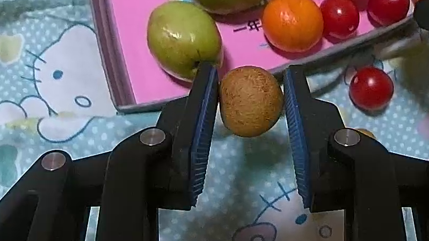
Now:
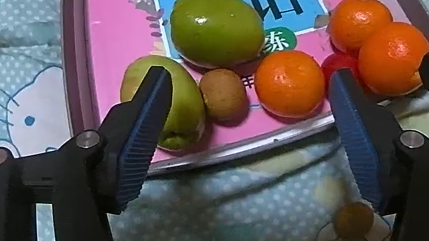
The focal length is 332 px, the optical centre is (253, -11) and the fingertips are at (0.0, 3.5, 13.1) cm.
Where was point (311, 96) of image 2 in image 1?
[312, 31]
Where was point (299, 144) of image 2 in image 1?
[305, 73]
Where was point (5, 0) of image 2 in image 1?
out of view
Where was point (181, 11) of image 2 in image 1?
out of view
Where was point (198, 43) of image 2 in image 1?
out of view
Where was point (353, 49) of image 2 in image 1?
out of view
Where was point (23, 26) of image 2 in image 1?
out of view
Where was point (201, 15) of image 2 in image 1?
out of view
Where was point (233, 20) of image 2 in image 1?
out of view
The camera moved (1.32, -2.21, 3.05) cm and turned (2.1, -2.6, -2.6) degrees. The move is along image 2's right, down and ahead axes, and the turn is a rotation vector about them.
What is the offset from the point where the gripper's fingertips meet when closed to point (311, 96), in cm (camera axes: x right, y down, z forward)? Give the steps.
Match in image 1: (312, 31)
Lens distortion: too large to triangulate
Depth by eye ≈ 16.6 cm
Right of the camera ≈ 3.0 cm
Down from the camera ≈ 5.6 cm
From the fingertips = (right, down, depth) − fingertips = (3.0, 5.6, 16.6) − (0.0, 3.5, 13.1) = (3.0, 2.1, 3.5) cm
If I closed now, would that point be between the fingertips? no
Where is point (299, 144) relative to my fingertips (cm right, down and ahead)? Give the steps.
Match in image 1: (305, 73)
Lens distortion: too large to triangulate
Depth by eye ≈ 15.7 cm
Right of the camera ≈ 2.4 cm
Down from the camera ≈ 8.0 cm
From the fingertips = (right, down, depth) − fingertips = (2.4, 8.0, 15.7) − (0.0, 3.5, 13.1) = (2.4, 4.5, 2.6) cm
If I closed now, would that point be between the fingertips? no
